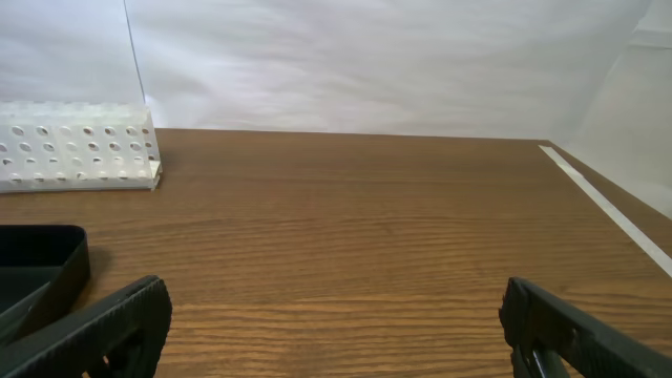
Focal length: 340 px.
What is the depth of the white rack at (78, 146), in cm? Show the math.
True span ≈ 10.4 cm
Edges: (80, 103), (80, 189)
Span in pixels = 189 - 103 = 86 px
Depth = focal length · true span / span in pixels = 340 · 10.4 / 86 = 41.1 cm
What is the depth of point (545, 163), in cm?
61.5
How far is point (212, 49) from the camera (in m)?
0.535
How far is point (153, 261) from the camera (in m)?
0.331
